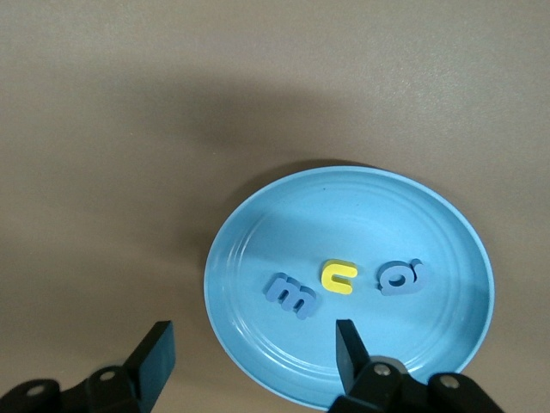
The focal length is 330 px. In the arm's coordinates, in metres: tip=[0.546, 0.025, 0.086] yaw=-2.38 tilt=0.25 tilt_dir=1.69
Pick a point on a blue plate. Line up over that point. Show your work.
Blue plate: pixel (258, 249)
Going straight down, the gripper lands at: (279, 252)
Error right in the image ~ -0.016 m
Error up in the image ~ 0.002 m
Image right, in the arm's axes = (cos(yaw), sin(yaw)) = (cos(-2.38), sin(-2.38)) = (-0.724, -0.690)
Image up, in the arm's axes = (-sin(yaw), cos(yaw)) = (0.690, -0.724)
Move = error right * image right + error up * image up = -0.016 * (-0.724, -0.690) + 0.002 * (0.690, -0.724) = (0.013, 0.010) m
New position = tip + move = (0.546, 0.025) + (0.013, 0.010) = (0.559, 0.035) m
Distance to move = sqrt(0.013**2 + 0.010**2) = 0.016 m
Lined up before the move (within 0.02 m)? 0.016 < 0.02, so yes
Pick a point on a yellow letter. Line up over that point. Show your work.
Yellow letter: pixel (338, 275)
Going straight down, the gripper lands at: (279, 252)
Error right in the image ~ 0.044 m
Error up in the image ~ -0.016 m
Image right, in the arm's axes = (cos(yaw), sin(yaw)) = (cos(-2.38), sin(-2.38)) = (-0.724, -0.690)
Image up, in the arm's axes = (-sin(yaw), cos(yaw)) = (0.690, -0.724)
Move = error right * image right + error up * image up = 0.044 * (-0.724, -0.690) + (-0.016) * (0.690, -0.724) = (-0.043, -0.019) m
New position = tip + move = (0.546, 0.025) + (-0.043, -0.019) = (0.503, 0.006) m
Distance to move = sqrt((-0.043)**2 + (-0.019)**2) = 0.047 m
Lined up before the move (within 0.02 m)? 0.047 >= 0.02, so no
